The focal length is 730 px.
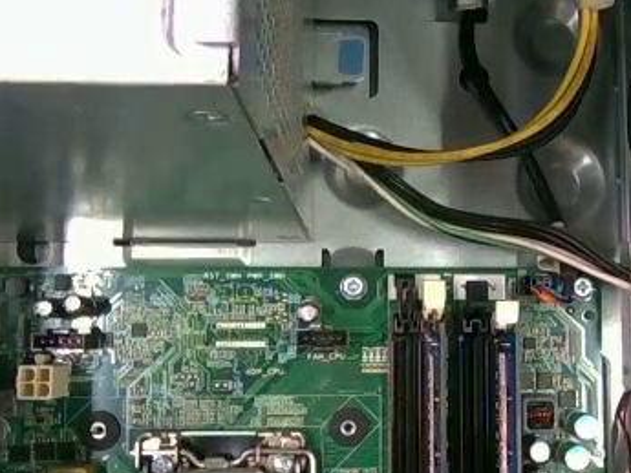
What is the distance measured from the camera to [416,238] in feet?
0.778

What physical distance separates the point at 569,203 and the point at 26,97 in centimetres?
18.6

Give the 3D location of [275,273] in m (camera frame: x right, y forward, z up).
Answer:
(-0.012, 0.229, -0.012)

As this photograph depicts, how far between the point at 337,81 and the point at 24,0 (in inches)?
6.38

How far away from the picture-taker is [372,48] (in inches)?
9.79

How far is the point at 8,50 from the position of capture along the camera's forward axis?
91 millimetres

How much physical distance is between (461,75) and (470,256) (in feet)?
0.202

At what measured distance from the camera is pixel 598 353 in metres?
0.221

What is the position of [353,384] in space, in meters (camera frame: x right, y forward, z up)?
(0.012, 0.223, -0.046)

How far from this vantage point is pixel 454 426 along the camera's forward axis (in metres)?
0.213

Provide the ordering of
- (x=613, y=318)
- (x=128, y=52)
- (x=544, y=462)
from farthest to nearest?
(x=613, y=318)
(x=544, y=462)
(x=128, y=52)

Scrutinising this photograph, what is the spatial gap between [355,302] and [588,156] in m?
0.094

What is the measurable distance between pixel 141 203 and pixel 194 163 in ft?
0.157

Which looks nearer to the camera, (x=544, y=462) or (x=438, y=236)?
(x=544, y=462)

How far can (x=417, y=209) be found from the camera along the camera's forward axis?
220mm

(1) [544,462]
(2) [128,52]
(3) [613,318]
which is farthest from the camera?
(3) [613,318]

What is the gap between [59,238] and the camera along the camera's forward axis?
23.4 centimetres

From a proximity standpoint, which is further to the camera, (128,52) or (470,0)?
(470,0)

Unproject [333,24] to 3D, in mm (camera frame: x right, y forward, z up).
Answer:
(7, 251, 71)

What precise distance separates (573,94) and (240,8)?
0.113m

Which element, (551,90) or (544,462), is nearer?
(544,462)

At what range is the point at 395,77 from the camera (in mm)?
247

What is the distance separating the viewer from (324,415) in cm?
22.3
